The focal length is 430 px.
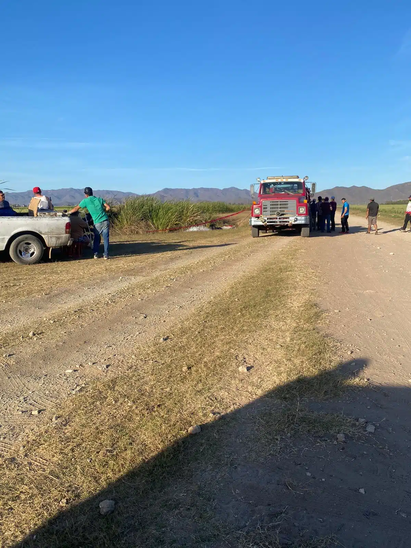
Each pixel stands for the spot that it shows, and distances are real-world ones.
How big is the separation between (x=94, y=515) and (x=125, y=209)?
20.6 meters

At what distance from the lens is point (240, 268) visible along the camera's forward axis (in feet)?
33.8

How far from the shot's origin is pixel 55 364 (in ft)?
14.7

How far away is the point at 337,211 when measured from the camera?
213 ft

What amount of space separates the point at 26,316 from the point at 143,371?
2.71 meters

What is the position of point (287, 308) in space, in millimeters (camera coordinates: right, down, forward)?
(1204, 505, 6375)

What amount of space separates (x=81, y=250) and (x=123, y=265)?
2.41 metres

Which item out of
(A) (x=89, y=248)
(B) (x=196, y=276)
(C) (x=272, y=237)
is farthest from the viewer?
(C) (x=272, y=237)

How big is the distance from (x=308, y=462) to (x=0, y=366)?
126 inches

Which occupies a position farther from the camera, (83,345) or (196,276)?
(196,276)

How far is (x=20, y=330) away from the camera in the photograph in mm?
5512

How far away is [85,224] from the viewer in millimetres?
12500

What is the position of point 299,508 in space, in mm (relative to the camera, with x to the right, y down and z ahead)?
(530, 1328, 2457)

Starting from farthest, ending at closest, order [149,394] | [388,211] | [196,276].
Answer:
[388,211], [196,276], [149,394]

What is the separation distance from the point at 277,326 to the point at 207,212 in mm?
22302

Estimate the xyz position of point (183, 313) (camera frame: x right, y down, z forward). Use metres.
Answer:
(-0.32, 0.57, 6.32)

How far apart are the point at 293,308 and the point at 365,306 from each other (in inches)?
43.5

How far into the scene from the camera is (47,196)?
41.1ft

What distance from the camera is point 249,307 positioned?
6469 millimetres

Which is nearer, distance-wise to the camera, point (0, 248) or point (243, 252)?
point (0, 248)

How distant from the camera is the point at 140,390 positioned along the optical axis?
3.84m

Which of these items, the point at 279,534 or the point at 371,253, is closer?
the point at 279,534

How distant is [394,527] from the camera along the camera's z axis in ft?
7.59
